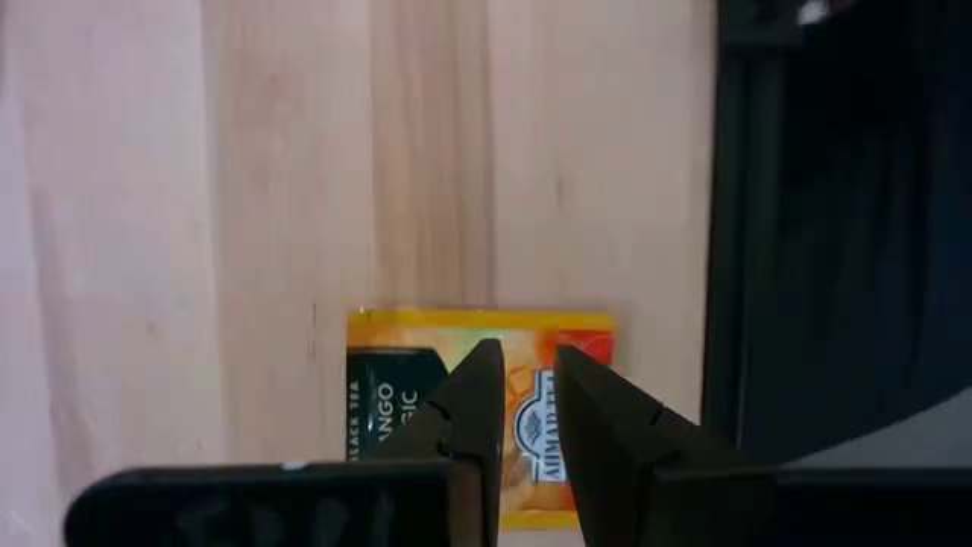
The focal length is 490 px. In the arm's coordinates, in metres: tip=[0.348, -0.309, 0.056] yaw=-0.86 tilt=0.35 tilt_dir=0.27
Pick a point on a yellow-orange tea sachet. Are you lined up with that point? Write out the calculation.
Yellow-orange tea sachet: at (524, 383)
Spot straight below the gripper: (502, 336)
Offset right in the picture ≈ 0.008 m
Offset up in the picture ≈ -0.016 m
Picture right, in the arm's axes = (cos(yaw), sin(yaw)) = (cos(-0.86), sin(-0.86)) = (0.652, -0.758)
Picture up, in the arm's axes = (-sin(yaw), cos(yaw)) = (0.758, 0.652)
Move = offset right · picture right + offset up · picture up = 0.008 · (0.652, -0.758) + (-0.016) · (0.758, 0.652) = (-0.007, -0.016) m
New position = tip + move = (0.348, -0.309) + (-0.007, -0.016) = (0.341, -0.325) m
Distance to move = √((-0.007)² + (-0.016)²) = 0.017 m
Lined up (within 0.02 m)? 0.017 < 0.02, so yes
